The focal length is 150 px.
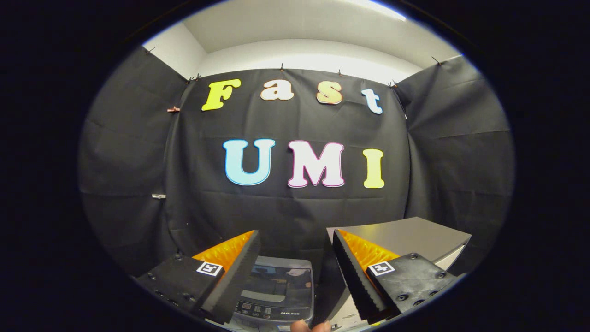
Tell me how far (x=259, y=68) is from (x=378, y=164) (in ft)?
3.980

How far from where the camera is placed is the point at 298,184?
2.715ft

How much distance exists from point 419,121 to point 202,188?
4.870 ft

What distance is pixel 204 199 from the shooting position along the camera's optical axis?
76.4cm

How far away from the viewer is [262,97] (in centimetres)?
87.6

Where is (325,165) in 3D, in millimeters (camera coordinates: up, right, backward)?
(42, 150, -851)

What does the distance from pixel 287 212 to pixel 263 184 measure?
0.738 ft

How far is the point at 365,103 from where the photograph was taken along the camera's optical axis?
2.963 ft

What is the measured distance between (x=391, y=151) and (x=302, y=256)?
37.56 inches

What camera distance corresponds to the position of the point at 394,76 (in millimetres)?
944

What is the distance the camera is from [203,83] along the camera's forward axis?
85.0 cm

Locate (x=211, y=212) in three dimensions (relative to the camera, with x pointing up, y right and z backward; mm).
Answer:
(-274, -521, -763)

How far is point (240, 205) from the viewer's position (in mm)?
783

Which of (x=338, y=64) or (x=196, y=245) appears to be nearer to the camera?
(x=196, y=245)

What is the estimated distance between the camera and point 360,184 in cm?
85.5

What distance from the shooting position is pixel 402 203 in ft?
2.702

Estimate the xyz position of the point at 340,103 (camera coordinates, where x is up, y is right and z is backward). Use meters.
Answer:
(0.537, 0.286, -0.904)

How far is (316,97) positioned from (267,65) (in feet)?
1.881

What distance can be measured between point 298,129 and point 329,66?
0.780 meters
